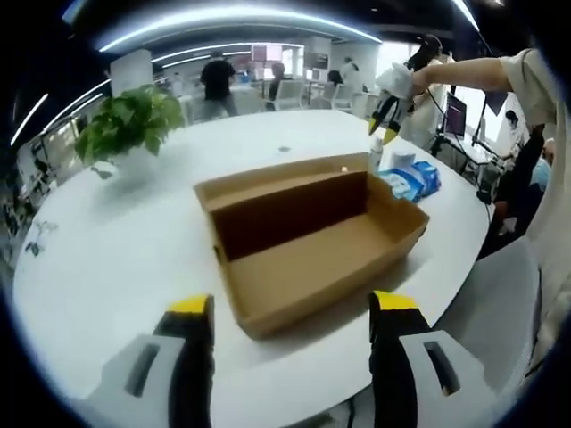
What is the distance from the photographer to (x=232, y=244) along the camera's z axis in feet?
0.89

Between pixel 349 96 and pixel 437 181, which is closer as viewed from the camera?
pixel 437 181

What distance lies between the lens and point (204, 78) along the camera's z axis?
1.89 metres

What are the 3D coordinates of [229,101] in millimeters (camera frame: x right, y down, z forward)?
(-925, -1646, 2334)

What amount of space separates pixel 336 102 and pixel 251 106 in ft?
4.78

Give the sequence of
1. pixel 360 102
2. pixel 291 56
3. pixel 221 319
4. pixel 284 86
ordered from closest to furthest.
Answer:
1. pixel 221 319
2. pixel 284 86
3. pixel 291 56
4. pixel 360 102

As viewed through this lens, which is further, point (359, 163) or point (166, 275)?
point (359, 163)

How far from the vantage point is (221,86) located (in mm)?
2097

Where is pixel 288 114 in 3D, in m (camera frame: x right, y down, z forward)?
(-0.021, -0.563, 0.983)

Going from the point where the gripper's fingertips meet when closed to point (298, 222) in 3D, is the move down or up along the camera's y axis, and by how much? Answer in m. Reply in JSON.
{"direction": "up", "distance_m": 0.034}

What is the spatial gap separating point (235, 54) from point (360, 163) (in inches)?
165.90

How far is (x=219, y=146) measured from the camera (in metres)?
0.61

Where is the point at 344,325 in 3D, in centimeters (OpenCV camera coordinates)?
(6.9, 14.8, 20.9)

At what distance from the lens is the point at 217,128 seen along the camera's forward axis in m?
0.78

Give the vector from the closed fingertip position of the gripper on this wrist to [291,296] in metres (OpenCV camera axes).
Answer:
(0.001, 0.063, 0.113)

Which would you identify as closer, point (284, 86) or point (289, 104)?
point (284, 86)

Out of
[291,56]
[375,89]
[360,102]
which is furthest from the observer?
[375,89]

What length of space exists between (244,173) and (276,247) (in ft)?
0.60

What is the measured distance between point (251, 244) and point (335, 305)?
0.512ft

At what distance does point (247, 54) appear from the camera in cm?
279.0

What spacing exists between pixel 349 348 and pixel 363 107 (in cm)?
442.1

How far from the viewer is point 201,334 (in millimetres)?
66

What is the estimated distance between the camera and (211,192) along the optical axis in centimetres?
36.5

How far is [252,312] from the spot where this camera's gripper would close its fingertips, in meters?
0.13

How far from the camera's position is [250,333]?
161mm

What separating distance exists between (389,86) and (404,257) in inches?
13.35

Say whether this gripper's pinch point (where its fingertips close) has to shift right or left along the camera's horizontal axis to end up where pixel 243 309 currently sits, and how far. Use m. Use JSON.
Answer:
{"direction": "left", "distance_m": 0.062}
